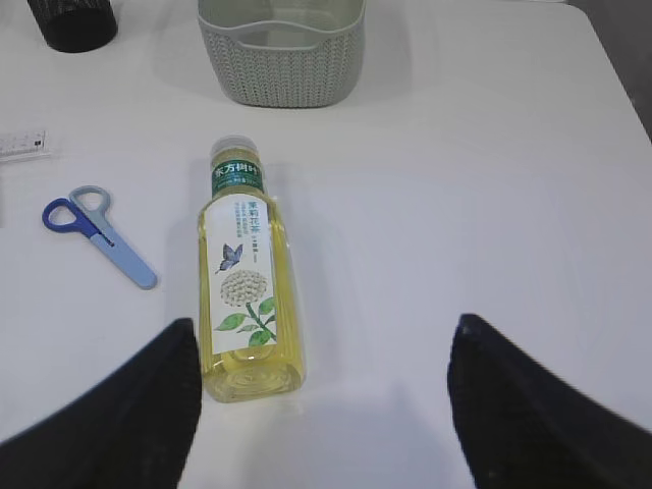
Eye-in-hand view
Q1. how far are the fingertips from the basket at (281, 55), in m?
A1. 0.37 m.

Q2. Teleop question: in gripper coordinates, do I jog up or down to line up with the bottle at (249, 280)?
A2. Down.

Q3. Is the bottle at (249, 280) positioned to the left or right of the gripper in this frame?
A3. Left.

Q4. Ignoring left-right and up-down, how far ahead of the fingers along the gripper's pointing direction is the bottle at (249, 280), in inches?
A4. 7 in.

